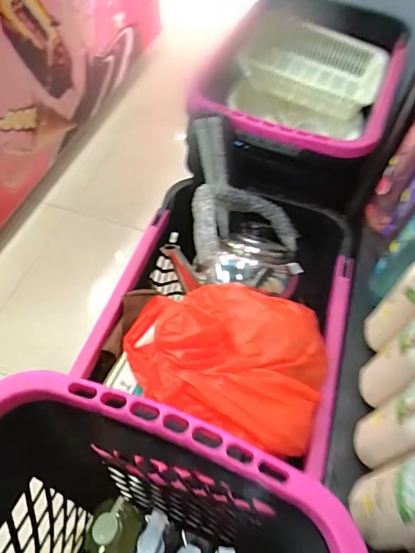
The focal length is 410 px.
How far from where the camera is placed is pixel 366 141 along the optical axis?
0.720 metres

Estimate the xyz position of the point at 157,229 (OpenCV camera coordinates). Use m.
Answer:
(-0.093, -0.087, 0.770)

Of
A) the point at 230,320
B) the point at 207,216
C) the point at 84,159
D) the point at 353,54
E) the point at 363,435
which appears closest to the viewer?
the point at 363,435

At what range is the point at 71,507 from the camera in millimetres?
621

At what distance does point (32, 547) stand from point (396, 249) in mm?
633

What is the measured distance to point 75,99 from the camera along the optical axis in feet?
4.705

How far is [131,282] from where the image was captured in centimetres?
70.4

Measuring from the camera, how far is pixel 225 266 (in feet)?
2.347

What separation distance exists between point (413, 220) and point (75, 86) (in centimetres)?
127.2

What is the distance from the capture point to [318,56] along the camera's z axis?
98.9 centimetres

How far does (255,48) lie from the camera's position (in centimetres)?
98.3

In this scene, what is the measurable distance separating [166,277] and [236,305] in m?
0.297

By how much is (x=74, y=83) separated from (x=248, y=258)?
42.39 inches

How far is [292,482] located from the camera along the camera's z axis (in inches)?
14.18

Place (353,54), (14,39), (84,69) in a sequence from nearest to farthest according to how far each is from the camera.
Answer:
(353,54)
(14,39)
(84,69)

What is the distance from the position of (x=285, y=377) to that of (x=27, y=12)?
1.151 metres

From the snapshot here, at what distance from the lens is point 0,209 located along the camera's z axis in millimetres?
1297

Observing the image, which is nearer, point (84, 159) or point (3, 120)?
point (3, 120)

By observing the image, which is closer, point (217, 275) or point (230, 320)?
point (230, 320)

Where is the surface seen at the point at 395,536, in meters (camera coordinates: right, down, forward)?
(0.196, 0.271, 0.433)

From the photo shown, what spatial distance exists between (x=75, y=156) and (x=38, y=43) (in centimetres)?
41.6

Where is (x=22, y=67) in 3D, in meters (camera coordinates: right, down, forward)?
(-0.523, -0.590, 1.161)

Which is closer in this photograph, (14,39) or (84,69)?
(14,39)
